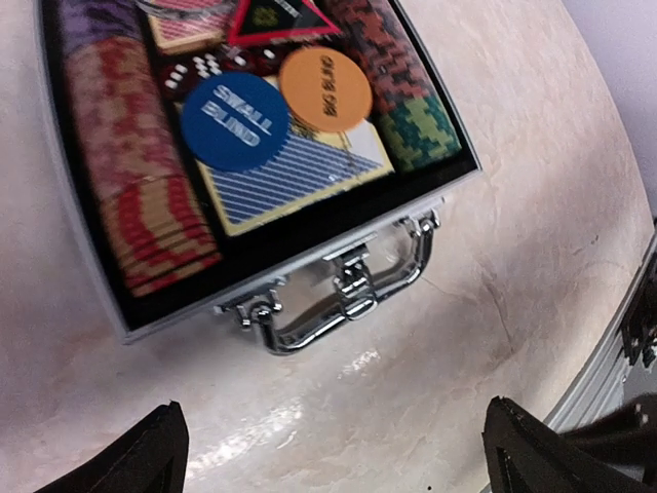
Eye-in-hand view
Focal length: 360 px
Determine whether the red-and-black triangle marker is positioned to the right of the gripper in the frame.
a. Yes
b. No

b

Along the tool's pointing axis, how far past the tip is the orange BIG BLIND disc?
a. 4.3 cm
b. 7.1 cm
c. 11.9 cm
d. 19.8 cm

c

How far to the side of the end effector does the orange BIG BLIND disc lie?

left by 0.3 cm

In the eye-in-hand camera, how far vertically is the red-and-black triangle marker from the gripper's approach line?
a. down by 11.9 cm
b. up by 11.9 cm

b

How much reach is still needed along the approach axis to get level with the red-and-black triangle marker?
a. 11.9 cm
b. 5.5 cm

a

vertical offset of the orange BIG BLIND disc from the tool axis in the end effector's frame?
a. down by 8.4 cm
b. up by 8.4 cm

b

